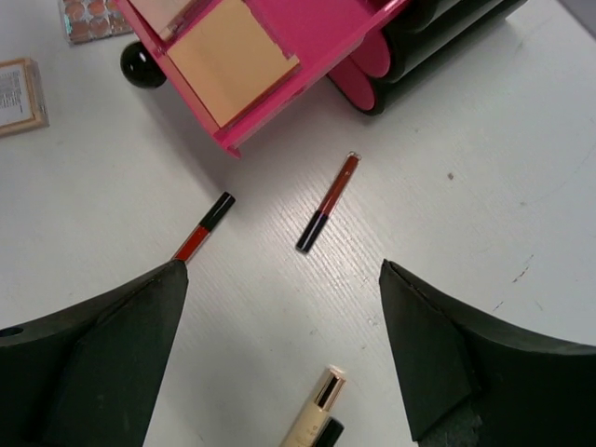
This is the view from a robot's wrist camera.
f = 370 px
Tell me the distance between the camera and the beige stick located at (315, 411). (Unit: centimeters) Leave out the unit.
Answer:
30.0
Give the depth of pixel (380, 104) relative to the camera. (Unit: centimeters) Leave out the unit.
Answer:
31.7
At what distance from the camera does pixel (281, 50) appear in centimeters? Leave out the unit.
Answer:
23.1
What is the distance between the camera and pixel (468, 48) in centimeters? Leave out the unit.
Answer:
37.0
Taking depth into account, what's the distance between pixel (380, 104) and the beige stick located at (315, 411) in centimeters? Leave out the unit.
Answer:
26.6
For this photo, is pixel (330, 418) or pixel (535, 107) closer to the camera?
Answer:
pixel (330, 418)
